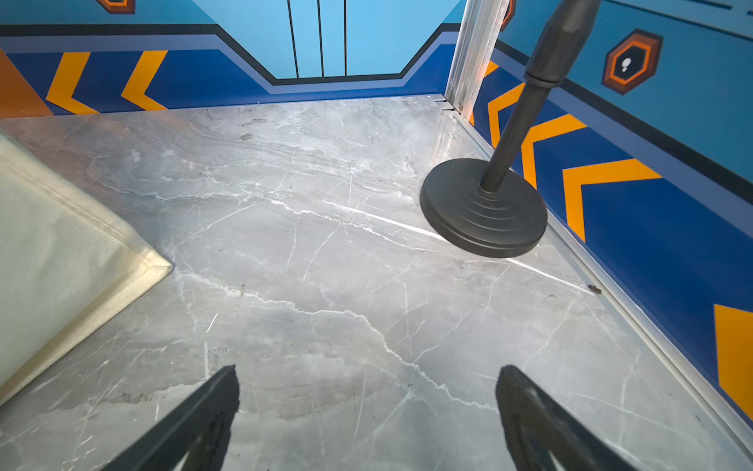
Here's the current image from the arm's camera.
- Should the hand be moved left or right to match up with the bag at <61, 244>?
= left
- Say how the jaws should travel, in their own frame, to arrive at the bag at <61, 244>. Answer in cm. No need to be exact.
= 16 to the left, 2 up and 5 forward
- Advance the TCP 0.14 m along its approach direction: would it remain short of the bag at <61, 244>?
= No.
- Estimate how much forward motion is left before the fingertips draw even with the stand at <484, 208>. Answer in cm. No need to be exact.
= 15
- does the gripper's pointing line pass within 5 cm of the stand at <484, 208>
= No.
